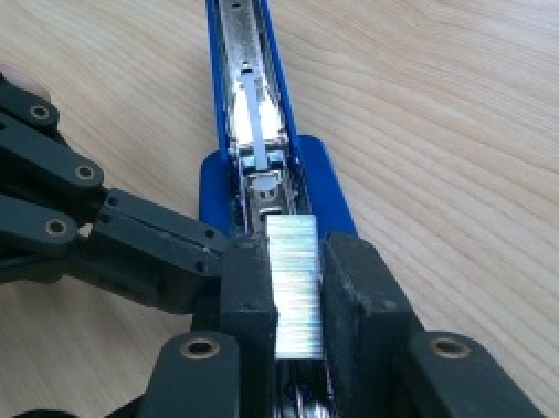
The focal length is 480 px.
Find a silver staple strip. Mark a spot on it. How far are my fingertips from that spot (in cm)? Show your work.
Where the fingertips would meet: at (295, 277), depth ≈ 11.2 cm
Silver staple strip: at (288, 228), depth ≈ 10.1 cm
Ahead = object depth - fingertip depth = 10.1 - 11.2 = -1.1 cm
Right of the fingertips ≈ -0.2 cm
Down from the fingertips ≈ -1.1 cm
Distance = √(ahead² + right² + down²) = √((-1.1)² + (-0.2)² + (-1.1)²) = 1.6 cm
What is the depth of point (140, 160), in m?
0.20
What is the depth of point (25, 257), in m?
0.11
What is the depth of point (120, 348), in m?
0.15
